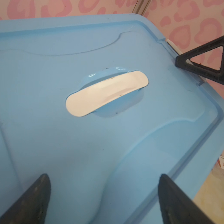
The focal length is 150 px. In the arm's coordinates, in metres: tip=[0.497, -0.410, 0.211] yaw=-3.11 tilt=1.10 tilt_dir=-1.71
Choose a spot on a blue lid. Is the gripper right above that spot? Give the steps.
Blue lid: pixel (36, 127)
Going straight down, the gripper lands at: (94, 186)
Offset right in the picture: about -0.049 m
Offset up in the picture: about 0.038 m
Picture right, in the arm's axes = (cos(yaw), sin(yaw)) = (cos(-3.11), sin(-3.11)) = (-1.000, -0.032)
Picture up, in the arm's axes = (-sin(yaw), cos(yaw)) = (0.032, -1.000)
Move = offset right * picture right + offset up * picture up = -0.049 * (-1.000, -0.032) + 0.038 * (0.032, -1.000) = (0.050, -0.036) m
Goal = tip + move = (0.497, -0.410) + (0.050, -0.036) = (0.547, -0.446) m
Length of the move = sqrt(0.050^2 + (-0.036)^2) = 0.062 m
Lined up (within 0.02 m)? 0.062 >= 0.02, so no
